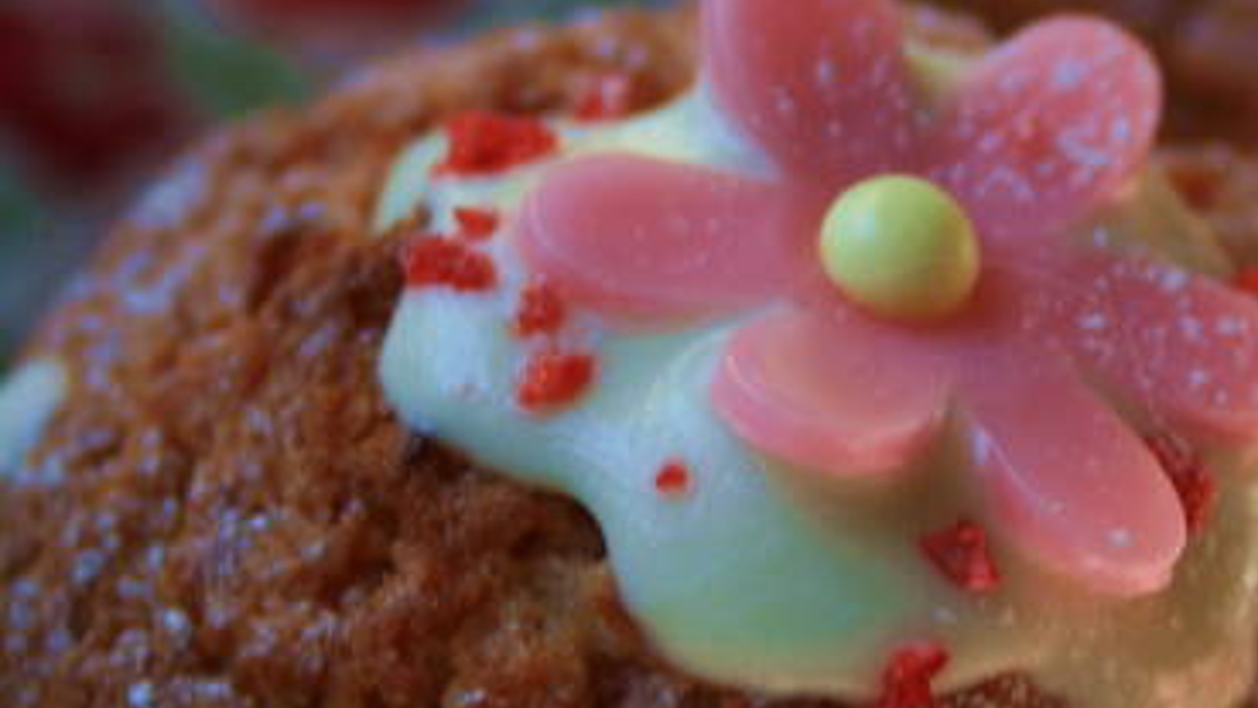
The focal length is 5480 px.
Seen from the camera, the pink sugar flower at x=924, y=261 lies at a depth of 231 mm.
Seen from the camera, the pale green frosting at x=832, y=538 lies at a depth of 227 mm.
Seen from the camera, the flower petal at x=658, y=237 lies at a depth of 234 mm.
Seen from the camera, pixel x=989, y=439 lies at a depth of 230 mm.
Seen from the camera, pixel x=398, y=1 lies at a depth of 333 mm.
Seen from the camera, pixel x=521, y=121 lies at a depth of 244 mm.
